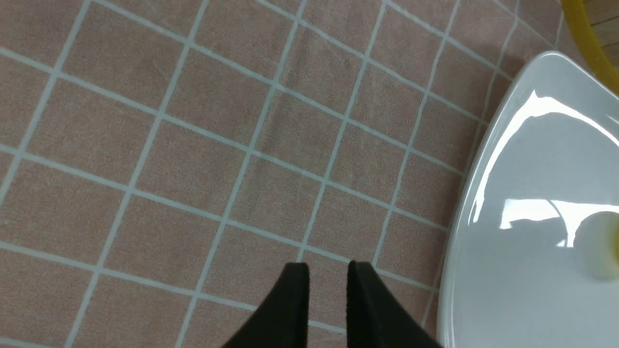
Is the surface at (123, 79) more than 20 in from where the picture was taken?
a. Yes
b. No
b
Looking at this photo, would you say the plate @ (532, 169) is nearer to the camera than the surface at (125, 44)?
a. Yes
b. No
b
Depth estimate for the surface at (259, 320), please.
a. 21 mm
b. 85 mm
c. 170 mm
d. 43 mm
b
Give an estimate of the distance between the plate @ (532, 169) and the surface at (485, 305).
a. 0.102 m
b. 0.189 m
a
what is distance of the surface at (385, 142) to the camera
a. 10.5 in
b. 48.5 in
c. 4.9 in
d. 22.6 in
a
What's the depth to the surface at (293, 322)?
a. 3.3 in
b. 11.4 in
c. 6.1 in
a
